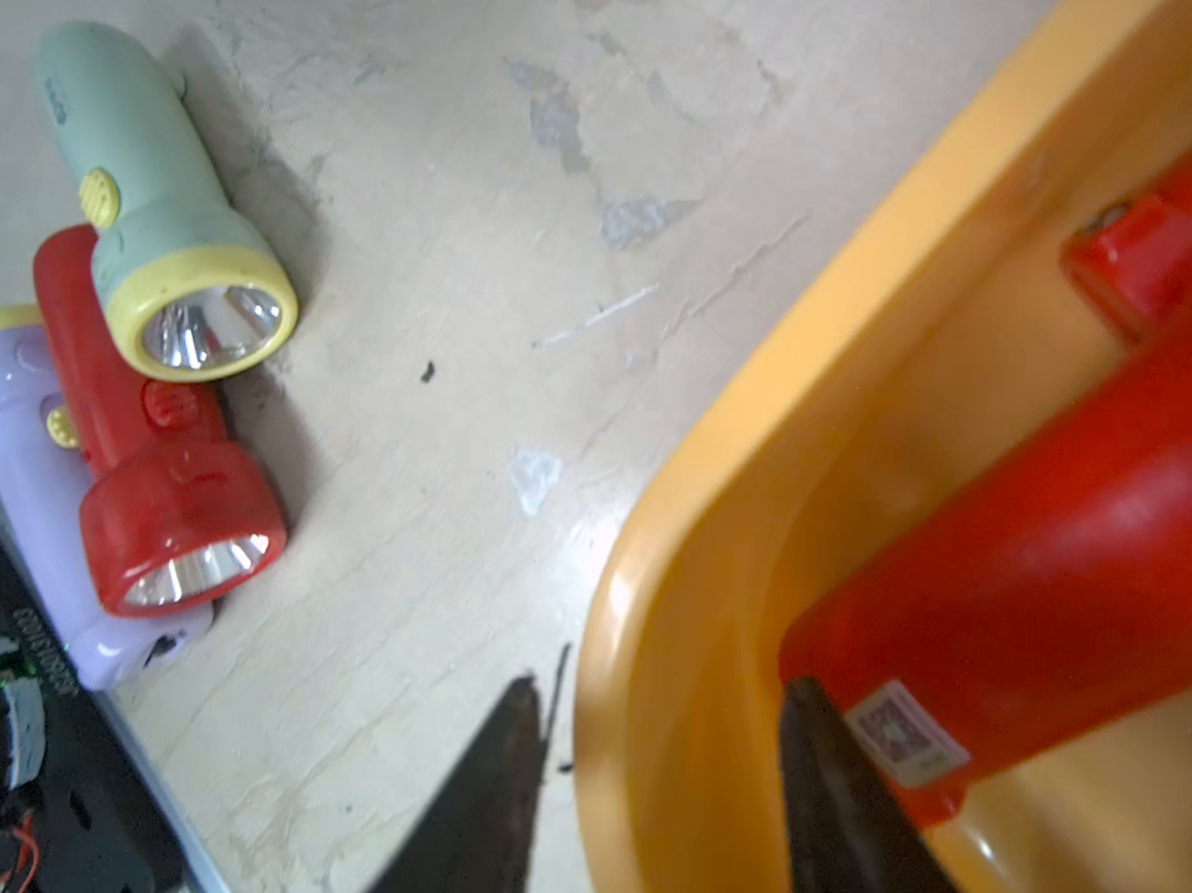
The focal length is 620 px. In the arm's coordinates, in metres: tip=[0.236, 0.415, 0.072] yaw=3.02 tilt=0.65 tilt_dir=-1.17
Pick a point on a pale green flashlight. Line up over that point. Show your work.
Pale green flashlight: at (144, 208)
Spot straight below the gripper: (666, 723)
Error right in the picture ≈ -0.165 m
Error up in the picture ≈ 0.100 m
Picture right, in the arm's axes = (cos(yaw), sin(yaw)) = (cos(3.02), sin(3.02)) = (-0.993, 0.121)
Picture up, in the arm's axes = (-sin(yaw), cos(yaw)) = (-0.121, -0.993)
Move = error right × picture right + error up × picture up = -0.165 × (-0.993, 0.121) + 0.100 × (-0.121, -0.993) = (0.152, -0.119) m
Target = tip + move = (0.236, 0.415) + (0.152, -0.119) = (0.388, 0.296) m
Distance to move = √(0.152² + (-0.119)²) = 0.193 m
Lined up to begin with (within 0.02 m)? 0.193 ≥ 0.02, so no
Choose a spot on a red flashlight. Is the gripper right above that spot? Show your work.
Red flashlight: at (156, 456)
Spot straight below the gripper: (666, 723)
Error right in the picture ≈ -0.165 m
Error up in the picture ≈ 0.034 m
Picture right, in the arm's axes = (cos(yaw), sin(yaw)) = (cos(3.02), sin(3.02)) = (-0.993, 0.121)
Picture up, in the arm's axes = (-sin(yaw), cos(yaw)) = (-0.121, -0.993)
Move = error right × picture right + error up × picture up = -0.165 × (-0.993, 0.121) + 0.034 × (-0.121, -0.993) = (0.160, -0.054) m
Target = tip + move = (0.236, 0.415) + (0.160, -0.054) = (0.396, 0.361) m
Distance to move = √(0.160² + (-0.054)²) = 0.169 m
Lined up (within 0.02 m)? 0.169 ≥ 0.02, so no
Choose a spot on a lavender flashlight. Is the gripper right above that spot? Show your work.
Lavender flashlight: at (10, 436)
Spot straight below the gripper: (666, 723)
Error right in the picture ≈ -0.235 m
Error up in the picture ≈ 0.038 m
Picture right, in the arm's axes = (cos(yaw), sin(yaw)) = (cos(3.02), sin(3.02)) = (-0.993, 0.121)
Picture up, in the arm's axes = (-sin(yaw), cos(yaw)) = (-0.121, -0.993)
Move = error right × picture right + error up × picture up = -0.235 × (-0.993, 0.121) + 0.038 × (-0.121, -0.993) = (0.229, -0.066) m
Target = tip + move = (0.236, 0.415) + (0.229, -0.066) = (0.465, 0.349) m
Distance to move = √(0.229² + (-0.066)²) = 0.238 m
Lined up (within 0.02 m)? 0.238 ≥ 0.02, so no
